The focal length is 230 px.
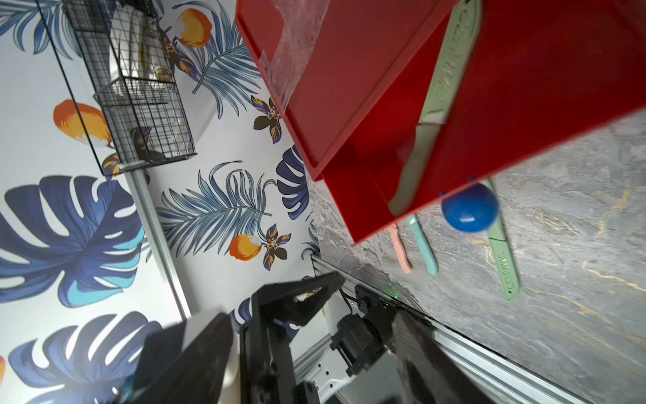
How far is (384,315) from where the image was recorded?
48.0 centimetres

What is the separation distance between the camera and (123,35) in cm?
33.9

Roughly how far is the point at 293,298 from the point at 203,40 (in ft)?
1.95

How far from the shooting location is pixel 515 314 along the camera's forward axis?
306mm

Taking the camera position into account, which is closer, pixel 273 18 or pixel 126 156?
pixel 273 18

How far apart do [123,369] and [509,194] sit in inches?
29.83

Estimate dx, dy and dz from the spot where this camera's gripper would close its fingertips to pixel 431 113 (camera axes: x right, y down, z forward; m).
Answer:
(0.090, -0.110, 0.077)

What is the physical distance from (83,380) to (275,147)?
0.62m

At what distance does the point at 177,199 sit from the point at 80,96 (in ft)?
0.79

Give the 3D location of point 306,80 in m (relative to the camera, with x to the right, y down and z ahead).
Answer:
(-0.005, -0.091, 0.189)

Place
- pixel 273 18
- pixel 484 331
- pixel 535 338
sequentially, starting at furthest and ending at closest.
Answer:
pixel 484 331, pixel 535 338, pixel 273 18

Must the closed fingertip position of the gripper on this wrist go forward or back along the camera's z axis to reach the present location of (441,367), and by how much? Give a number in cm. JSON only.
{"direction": "back", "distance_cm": 2.6}

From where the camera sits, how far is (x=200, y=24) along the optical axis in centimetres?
53.8

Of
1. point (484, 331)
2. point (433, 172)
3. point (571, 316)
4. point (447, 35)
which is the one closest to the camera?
point (447, 35)

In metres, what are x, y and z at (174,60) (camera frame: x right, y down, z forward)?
(-0.314, -0.289, 0.513)

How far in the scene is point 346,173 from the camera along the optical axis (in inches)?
9.40

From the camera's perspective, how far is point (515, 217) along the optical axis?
11.00 inches

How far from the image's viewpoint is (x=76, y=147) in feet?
1.40

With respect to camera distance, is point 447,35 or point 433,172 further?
point 433,172

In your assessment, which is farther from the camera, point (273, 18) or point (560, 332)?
point (560, 332)

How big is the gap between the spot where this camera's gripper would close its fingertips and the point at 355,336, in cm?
40.3

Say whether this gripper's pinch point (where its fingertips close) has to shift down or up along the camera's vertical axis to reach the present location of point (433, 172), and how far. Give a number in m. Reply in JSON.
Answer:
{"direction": "up", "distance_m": 0.069}

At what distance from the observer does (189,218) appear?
1.772 ft

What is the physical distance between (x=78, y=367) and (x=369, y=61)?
694 millimetres

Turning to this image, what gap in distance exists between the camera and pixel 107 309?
0.46 m

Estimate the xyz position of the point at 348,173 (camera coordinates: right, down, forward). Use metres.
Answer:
(0.038, -0.024, 0.240)

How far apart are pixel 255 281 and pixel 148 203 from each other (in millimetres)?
325
